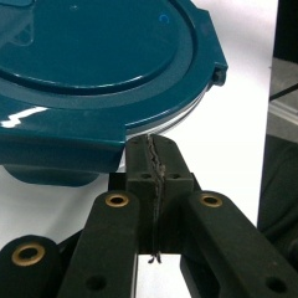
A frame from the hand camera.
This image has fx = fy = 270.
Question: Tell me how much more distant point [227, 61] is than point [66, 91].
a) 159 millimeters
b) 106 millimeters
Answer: a) 159 millimeters

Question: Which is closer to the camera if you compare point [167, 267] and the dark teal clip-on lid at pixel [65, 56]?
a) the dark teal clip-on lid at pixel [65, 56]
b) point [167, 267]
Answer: a) the dark teal clip-on lid at pixel [65, 56]

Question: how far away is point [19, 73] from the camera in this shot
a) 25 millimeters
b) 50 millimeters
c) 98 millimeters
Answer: c) 98 millimeters

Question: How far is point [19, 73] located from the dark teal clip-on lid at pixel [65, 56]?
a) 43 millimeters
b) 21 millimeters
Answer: b) 21 millimeters

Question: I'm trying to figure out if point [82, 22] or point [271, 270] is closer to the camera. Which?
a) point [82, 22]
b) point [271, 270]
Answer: b) point [271, 270]

